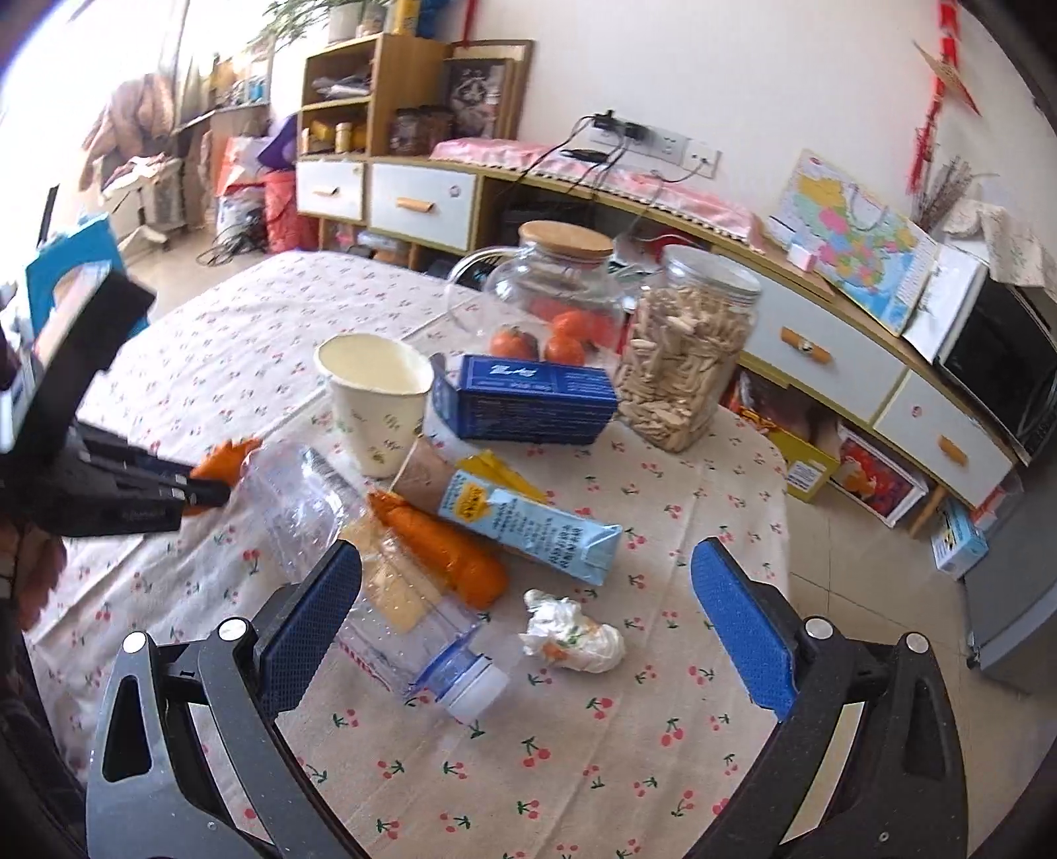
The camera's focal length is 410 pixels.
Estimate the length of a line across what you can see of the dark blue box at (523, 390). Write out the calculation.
Real span: about 5.9 cm
Edge pixels: (520, 441), (525, 361)
Span in pixels = sqrt((525 - 520)^2 + (441 - 361)^2) = 80 px
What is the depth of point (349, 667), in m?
0.171
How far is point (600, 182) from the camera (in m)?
0.725
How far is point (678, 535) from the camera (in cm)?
26.8
